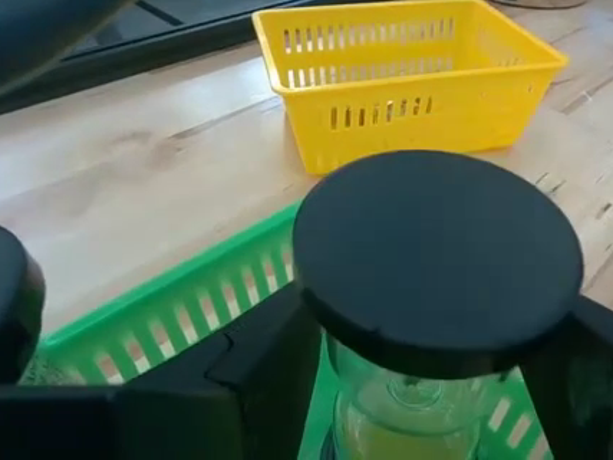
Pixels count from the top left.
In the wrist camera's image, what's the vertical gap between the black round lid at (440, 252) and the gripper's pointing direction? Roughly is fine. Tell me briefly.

You need 1 in up.

